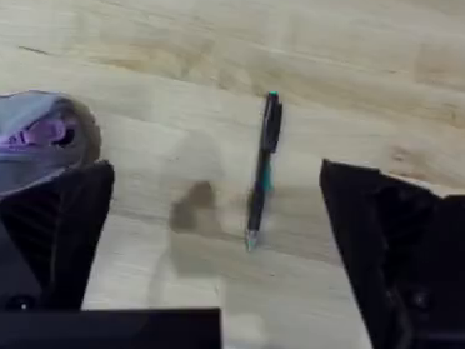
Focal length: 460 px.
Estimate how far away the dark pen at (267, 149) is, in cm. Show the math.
Actual span ≈ 14.7 cm
Opposite edges: (250, 250), (277, 93)
Span in the image = √((277 - 250)² + (250 - 93)²) = 159 px
Depth = focal length · actual span / span in the image = 460 · 14.7 / 159 = 42.5 cm
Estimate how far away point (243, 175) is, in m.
0.423
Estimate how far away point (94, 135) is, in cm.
43.0
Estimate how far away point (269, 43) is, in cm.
44.3
